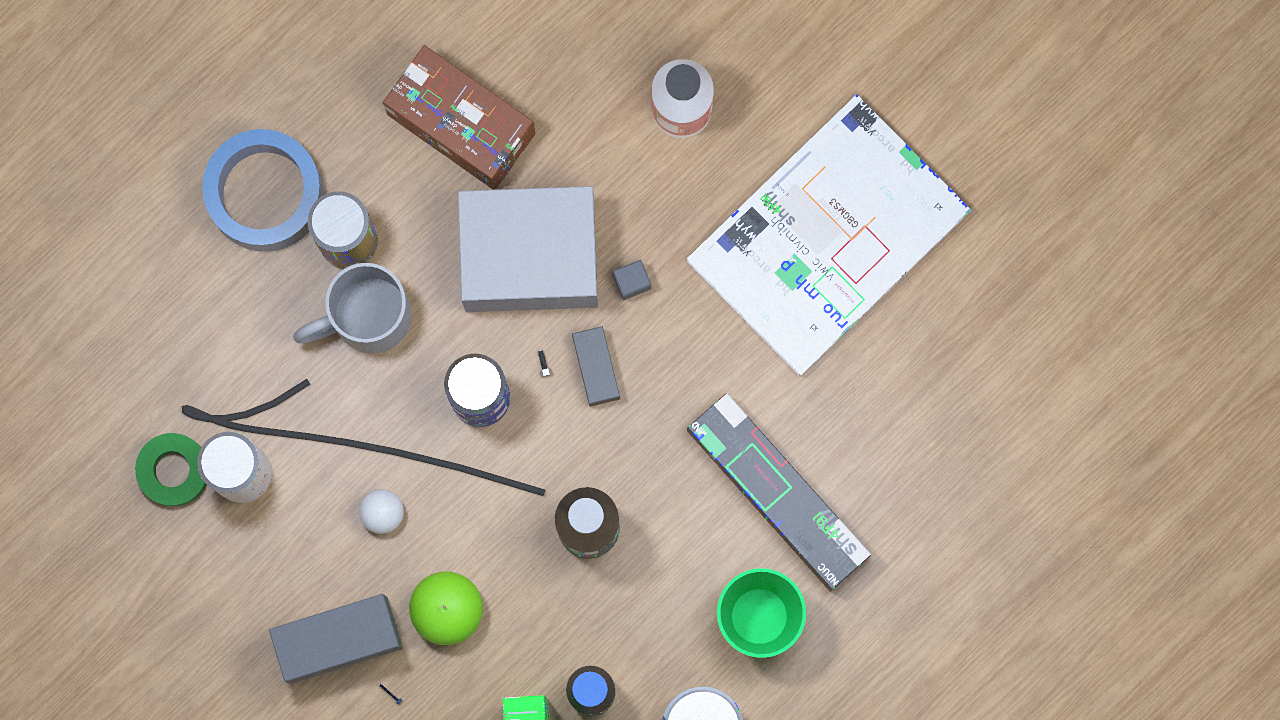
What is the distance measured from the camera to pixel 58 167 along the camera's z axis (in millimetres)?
3832

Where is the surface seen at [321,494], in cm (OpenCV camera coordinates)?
(-28.4, 12.0, 380.2)

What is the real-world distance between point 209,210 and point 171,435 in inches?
7.97

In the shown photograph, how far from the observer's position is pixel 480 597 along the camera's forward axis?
375.7 centimetres

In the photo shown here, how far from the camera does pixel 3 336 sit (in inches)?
150.26

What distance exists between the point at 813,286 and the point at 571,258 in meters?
0.227

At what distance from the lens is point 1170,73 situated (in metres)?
3.838

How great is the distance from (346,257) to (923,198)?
0.518 meters

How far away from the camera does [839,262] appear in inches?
149.76

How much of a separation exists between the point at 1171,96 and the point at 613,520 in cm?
64.6

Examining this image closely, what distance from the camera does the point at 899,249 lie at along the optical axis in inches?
149.80

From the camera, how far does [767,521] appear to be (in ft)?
12.458

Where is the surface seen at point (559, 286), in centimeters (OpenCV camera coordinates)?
(-7.0, -6.4, 372.7)

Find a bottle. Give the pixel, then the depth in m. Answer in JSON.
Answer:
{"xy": [587, 522], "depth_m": 3.633}

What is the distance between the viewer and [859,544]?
3.756m

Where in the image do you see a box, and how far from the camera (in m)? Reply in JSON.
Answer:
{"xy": [527, 249], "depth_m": 3.730}
